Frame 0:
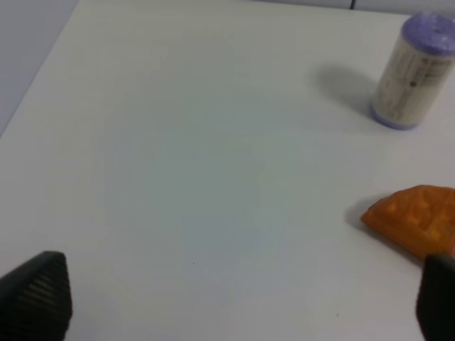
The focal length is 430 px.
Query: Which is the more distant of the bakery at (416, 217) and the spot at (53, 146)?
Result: spot at (53, 146)
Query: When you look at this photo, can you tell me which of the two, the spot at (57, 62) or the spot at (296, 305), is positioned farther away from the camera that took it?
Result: spot at (57, 62)
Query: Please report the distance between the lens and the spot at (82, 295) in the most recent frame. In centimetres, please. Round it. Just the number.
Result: 38
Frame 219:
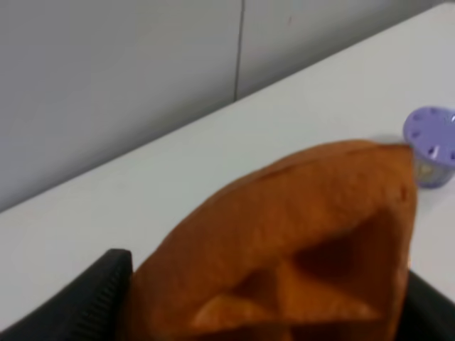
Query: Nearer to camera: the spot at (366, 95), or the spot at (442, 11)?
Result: spot at (366, 95)
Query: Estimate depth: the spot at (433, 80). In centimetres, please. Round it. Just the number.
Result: 58
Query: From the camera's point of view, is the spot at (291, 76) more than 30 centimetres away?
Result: Yes.
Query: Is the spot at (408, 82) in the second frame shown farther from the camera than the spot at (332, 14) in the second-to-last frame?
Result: No.
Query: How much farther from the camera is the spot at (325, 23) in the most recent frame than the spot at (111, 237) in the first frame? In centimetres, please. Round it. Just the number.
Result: 17
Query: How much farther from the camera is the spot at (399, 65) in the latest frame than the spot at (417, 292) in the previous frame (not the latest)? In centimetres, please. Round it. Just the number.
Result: 21
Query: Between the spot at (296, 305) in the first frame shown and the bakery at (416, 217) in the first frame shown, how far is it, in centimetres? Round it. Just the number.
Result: 14
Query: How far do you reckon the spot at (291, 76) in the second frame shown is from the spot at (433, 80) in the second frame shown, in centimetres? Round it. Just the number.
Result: 19
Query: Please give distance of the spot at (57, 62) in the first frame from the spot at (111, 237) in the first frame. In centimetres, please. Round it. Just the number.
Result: 28
